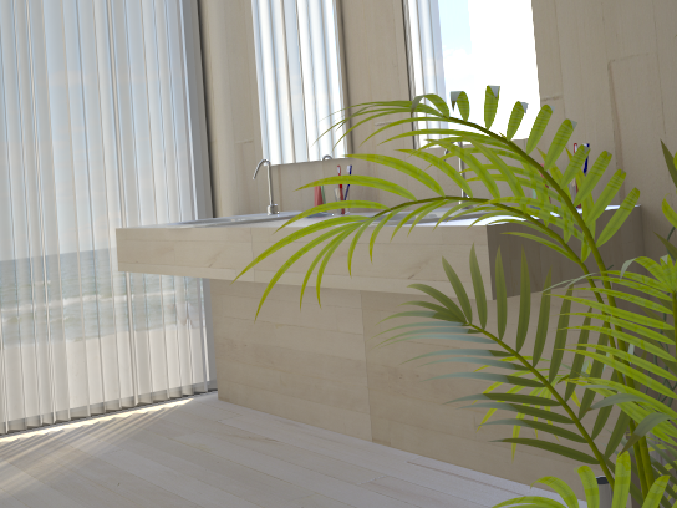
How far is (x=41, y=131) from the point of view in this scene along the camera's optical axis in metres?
4.58

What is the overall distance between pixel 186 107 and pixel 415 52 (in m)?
1.51

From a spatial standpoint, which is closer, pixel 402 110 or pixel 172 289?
pixel 402 110

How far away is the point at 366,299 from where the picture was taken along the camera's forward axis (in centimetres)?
382

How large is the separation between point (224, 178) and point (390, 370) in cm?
157

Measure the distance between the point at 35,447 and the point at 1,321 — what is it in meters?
0.52

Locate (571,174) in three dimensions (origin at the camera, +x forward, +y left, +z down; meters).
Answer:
(1.22, -0.26, -0.09)

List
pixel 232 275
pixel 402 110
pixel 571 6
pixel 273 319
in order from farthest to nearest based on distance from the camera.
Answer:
pixel 273 319 > pixel 232 275 > pixel 571 6 > pixel 402 110

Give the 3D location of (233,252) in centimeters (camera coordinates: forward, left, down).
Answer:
(374, 35, -1)

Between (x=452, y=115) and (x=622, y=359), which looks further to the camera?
(x=452, y=115)

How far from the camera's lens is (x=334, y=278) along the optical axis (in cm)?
321

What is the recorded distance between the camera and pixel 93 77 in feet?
15.3

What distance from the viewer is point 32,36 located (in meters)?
4.56

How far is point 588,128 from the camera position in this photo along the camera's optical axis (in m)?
3.00

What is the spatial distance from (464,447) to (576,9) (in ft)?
4.49

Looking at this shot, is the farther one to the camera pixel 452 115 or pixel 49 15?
pixel 49 15

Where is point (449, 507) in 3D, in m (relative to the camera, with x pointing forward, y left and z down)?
(3.08, -0.31, 0.68)

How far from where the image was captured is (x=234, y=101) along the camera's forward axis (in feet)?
15.8

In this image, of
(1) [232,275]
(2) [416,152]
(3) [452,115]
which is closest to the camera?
(2) [416,152]

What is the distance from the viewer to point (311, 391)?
421 cm

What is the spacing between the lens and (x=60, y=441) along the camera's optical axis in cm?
442

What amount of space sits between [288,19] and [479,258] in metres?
1.99

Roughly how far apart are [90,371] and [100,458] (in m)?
0.71
